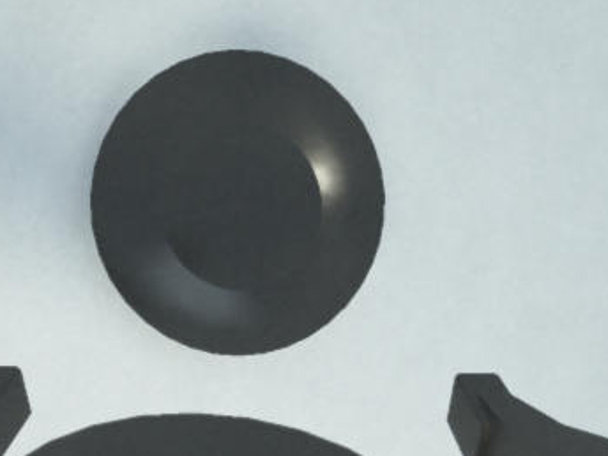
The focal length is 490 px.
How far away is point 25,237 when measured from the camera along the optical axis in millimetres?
299

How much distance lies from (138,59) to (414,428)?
1.160 feet

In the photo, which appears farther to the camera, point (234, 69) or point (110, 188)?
point (234, 69)

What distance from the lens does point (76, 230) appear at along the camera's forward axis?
310mm

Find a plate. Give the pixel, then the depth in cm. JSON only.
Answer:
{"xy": [237, 202], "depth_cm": 34.5}

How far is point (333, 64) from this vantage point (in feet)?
1.22

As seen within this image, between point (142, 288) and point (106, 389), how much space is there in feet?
0.25

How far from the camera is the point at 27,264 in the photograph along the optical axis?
30.0 centimetres

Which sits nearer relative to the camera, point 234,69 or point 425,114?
point 234,69

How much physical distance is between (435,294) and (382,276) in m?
0.05

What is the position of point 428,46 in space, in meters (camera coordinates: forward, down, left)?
(0.398, -0.136, -0.092)

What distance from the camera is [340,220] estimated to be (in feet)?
1.21

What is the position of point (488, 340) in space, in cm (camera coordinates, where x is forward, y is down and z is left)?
(43.4, 9.6, -15.6)

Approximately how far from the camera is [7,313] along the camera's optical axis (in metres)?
0.30

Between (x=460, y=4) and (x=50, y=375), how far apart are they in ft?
1.32

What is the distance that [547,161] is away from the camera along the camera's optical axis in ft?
1.46

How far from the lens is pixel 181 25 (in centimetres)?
33.0

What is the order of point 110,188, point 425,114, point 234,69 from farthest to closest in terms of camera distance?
point 425,114, point 234,69, point 110,188
